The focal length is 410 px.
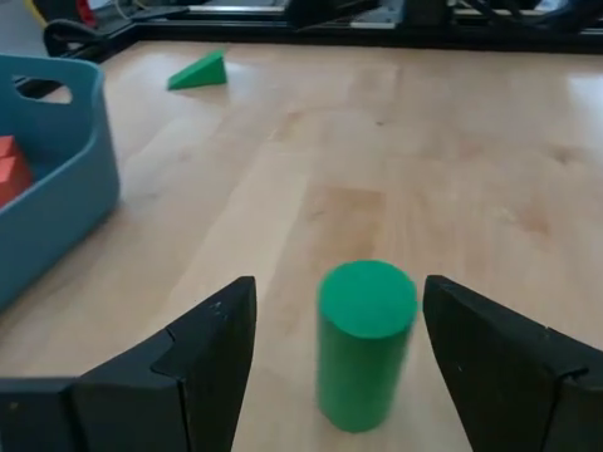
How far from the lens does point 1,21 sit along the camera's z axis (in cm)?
377.7

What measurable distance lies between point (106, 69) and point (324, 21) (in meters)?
0.323

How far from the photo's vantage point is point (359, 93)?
0.371 meters

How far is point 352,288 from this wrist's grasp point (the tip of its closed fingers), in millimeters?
12

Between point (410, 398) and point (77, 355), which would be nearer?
point (410, 398)

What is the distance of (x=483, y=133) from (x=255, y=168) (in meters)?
0.172

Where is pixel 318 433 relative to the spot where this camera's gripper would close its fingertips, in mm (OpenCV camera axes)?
(-4, 55, 36)

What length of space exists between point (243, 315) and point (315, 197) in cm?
17.1

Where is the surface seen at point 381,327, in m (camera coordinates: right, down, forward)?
(0.022, 0.027, 0.110)

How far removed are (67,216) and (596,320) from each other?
0.845 feet

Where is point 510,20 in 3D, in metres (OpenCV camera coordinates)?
(0.226, -0.222, 0.439)

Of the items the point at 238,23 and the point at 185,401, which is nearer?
the point at 185,401

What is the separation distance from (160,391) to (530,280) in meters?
0.192

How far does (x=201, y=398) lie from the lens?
0.066 metres

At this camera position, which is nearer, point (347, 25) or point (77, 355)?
point (77, 355)

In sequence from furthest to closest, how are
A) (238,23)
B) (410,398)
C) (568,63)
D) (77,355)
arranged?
(238,23) → (568,63) → (77,355) → (410,398)

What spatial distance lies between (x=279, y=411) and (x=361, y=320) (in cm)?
6.5

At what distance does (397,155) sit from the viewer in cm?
28.8

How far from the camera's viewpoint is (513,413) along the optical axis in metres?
0.068

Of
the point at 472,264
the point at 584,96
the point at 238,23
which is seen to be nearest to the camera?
the point at 472,264

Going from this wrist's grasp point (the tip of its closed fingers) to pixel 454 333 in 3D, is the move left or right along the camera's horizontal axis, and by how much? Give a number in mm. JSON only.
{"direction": "right", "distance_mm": 23}

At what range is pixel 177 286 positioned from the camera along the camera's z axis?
203 millimetres

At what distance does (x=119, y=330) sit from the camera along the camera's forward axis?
18.3 centimetres

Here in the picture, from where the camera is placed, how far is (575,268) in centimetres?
20.0

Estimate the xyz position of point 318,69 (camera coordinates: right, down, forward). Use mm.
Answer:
(17, -162, 422)

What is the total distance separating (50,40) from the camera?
0.473 meters

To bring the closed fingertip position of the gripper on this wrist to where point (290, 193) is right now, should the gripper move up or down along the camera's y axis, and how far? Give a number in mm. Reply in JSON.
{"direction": "up", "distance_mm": 40}
